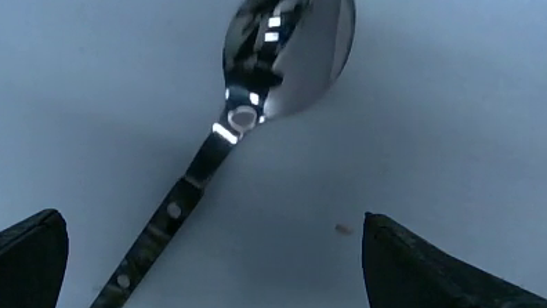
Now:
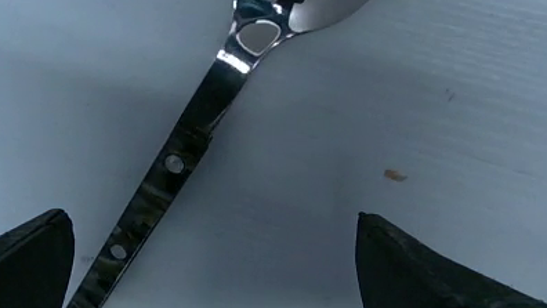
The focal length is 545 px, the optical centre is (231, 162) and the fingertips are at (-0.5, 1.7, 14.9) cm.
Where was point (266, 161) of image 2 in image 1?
[245, 213]
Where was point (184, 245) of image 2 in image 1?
[176, 278]
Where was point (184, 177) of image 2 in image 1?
[181, 221]
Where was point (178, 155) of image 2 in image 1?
[178, 203]
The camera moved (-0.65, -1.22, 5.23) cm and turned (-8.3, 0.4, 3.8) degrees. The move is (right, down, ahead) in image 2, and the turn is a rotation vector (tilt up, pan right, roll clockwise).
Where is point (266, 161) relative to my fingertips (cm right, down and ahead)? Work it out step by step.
Same point in image 1: (245, 213)
Lens distortion: small
Corrected for the turn = (245, 213) rotated by (8.3, -0.4, -3.8) degrees = (242, 133)
Disparity in y = 133 − 161 = -28 px
Pixels from centre = 133 − 162 = -29 px
Depth = (focal length × move down − pixels from centre × move ahead) ÷ disparity = (545 × (-1.22) − (-29) × 5.23) ÷ (-28) = (-664.9 − (-151.67)) ÷ (-28) = -513.23 ÷ (-28) = 18.3 cm
Right of the camera = (x − centre x) × depth ÷ focal length = (266 − 231) × 18.3 ÷ 545 = 1.2 cm
Down from the camera = (y − centre y) × depth ÷ focal length = (161 − 162) × 18.3 ÷ 545 = 0.0 cm
From the fingertips = (right, down, depth) − fingertips = (1.2, 0.0, 18.3) − (-0.5, 1.7, 14.9) = (1.7, -1.7, 3.4) cm
Is that point where the fingertips would close? no
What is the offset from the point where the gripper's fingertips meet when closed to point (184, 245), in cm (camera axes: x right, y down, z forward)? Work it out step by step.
Same point in image 1: (176, 278)
Lens distortion: small
Corrected for the turn = (176, 278) rotated by (8.3, -0.4, -3.8) degrees = (178, 201)
Disparity in y = 201 − 245 = -44 px
Pixels from centre = 201 − 162 = 39 px
Depth = (focal length × move down − pixels from centre × move ahead) ÷ disparity = (545 × (-1.22) − 39 × 5.23) ÷ (-44) = (-664.9 − 203.97) ÷ (-44) = -868.87 ÷ (-44) = 19.7 cm
Right of the camera = (x − centre x) × depth ÷ focal length = (184 − 231) × 19.7 ÷ 545 = -1.7 cm
Down from the camera = (y − centre y) × depth ÷ focal length = (245 − 162) × 19.7 ÷ 545 = 3.0 cm
From the fingertips = (right, down, depth) − fingertips = (-1.7, 3.0, 19.7) − (-0.5, 1.7, 14.9) = (-1.2, 1.3, 4.8) cm
Is that point where the fingertips would close? no
